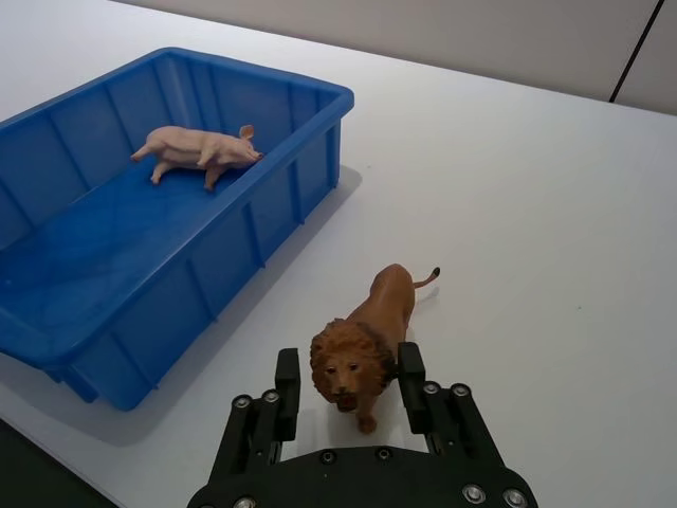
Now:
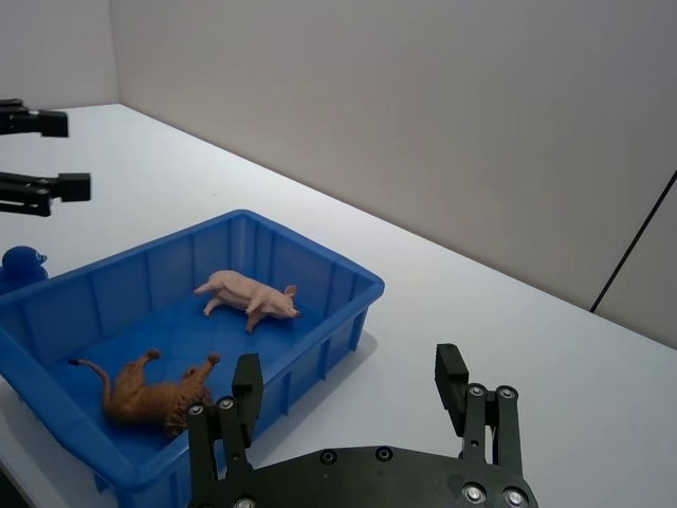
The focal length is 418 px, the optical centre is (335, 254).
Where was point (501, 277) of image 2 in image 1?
[500, 84]
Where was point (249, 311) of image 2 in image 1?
[201, 165]
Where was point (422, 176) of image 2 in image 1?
out of view
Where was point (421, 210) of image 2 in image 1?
[394, 24]
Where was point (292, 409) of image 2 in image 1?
[270, 261]
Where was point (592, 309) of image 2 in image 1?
[612, 99]
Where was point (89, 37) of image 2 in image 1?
out of view
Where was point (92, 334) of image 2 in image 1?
[18, 226]
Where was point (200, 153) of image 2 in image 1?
[122, 18]
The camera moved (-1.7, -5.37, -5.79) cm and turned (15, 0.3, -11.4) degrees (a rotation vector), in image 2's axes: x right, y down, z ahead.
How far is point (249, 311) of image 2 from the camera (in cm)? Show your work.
In image 1: (201, 165)
Lens distortion: small
With the camera's turn undone = (201, 165) rotated by (-15, -0.3, 11.4) degrees = (211, 251)
Shift in y = 251 - 311 = -60 px
Pixels from centre = 251 - 254 = -3 px
Depth = (focal length * move down - pixels from centre * move ahead) / shift = (418 * (-5.37) - (-3) * (-5.79)) / (-60) = (-2244.66 - 17.37) / (-60) = -2262.03 / (-60) = 37.7 cm
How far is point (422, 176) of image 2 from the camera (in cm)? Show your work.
In image 1: out of view, so can't triangulate
Estimated depth ~ 57.2 cm
